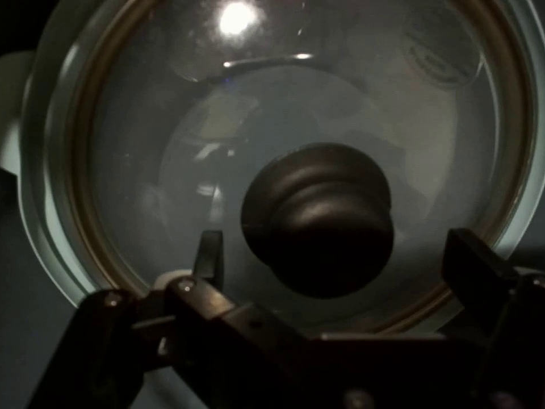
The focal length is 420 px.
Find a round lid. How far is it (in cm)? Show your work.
Location: (226, 83)
Endpoints: (71, 165), (528, 165)
Size in the image = 528 - 71 = 457 px
Real size ≈ 18.7 cm
Distance from the camera = focal length × real size / size in the image = 420 × 18.7 / 457 = 17.2 cm
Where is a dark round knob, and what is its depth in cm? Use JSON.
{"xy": [315, 212], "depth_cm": 14.8}
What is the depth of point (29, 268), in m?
0.180
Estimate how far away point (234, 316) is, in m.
0.095
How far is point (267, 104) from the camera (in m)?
0.172
